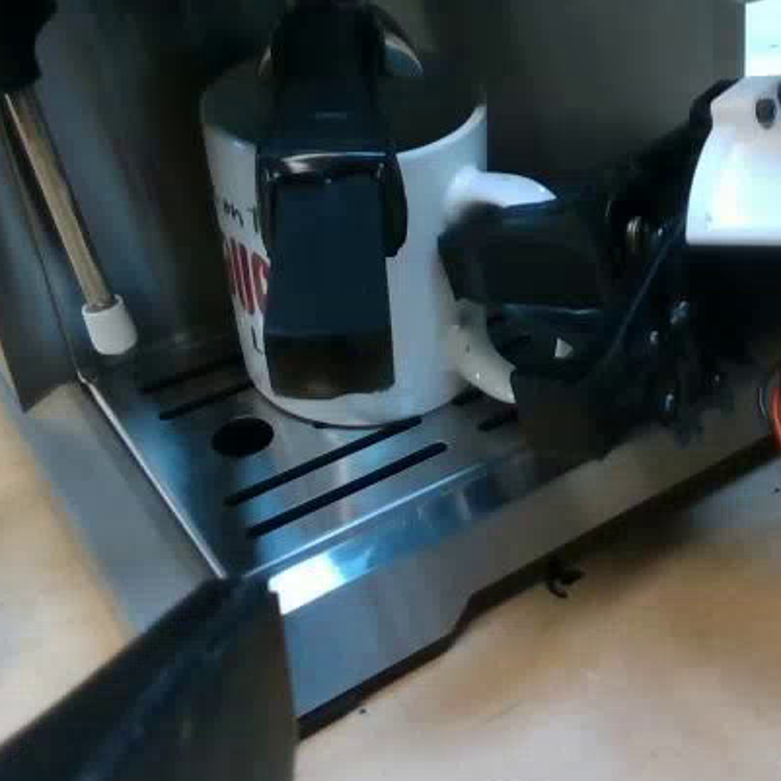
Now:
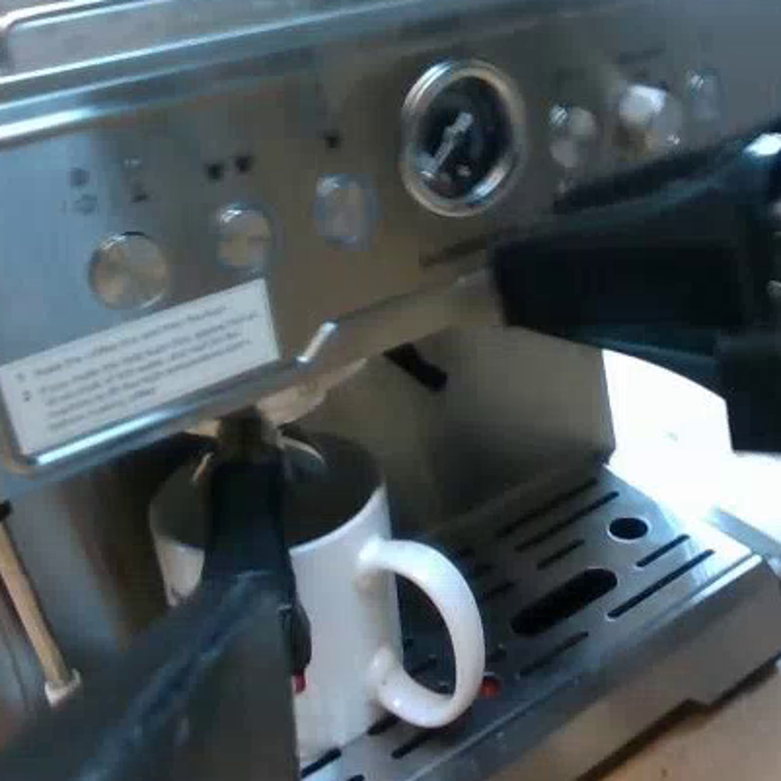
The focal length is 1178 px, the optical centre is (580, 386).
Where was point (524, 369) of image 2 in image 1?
[652, 20]
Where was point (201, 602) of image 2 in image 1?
on the gripper
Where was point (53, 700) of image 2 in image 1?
[91, 324]
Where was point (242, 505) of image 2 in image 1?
[322, 50]
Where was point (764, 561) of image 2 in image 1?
out of view
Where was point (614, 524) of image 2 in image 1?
hidden
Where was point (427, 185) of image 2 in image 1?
out of view
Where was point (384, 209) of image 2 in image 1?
out of view
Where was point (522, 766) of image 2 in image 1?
[625, 457]
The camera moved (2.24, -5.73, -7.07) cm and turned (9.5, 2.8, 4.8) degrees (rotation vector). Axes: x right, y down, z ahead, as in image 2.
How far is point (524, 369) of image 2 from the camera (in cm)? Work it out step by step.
Same point in image 1: (652, 20)
Lens distortion: small
With the camera's turn undone = (652, 20) rotated by (-9.5, -2.8, -4.8) degrees = (571, 223)
Shift in y = 223 - 369 = -146 px
Pixels from centre = 223 - 386 = -163 px
Depth = (focal length * move down - pixels from centre * move ahead) / shift = (1178 * (-5.73) - (-163) * (-7.07)) / (-146) = (-6749.94 - 1152.41) / (-146) = -7902.35 / (-146) = 54.1 cm
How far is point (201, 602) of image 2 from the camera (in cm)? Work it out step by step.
Same point in image 1: it moves with the camera, so can't triangulate
Estimated depth: about 10.8 cm
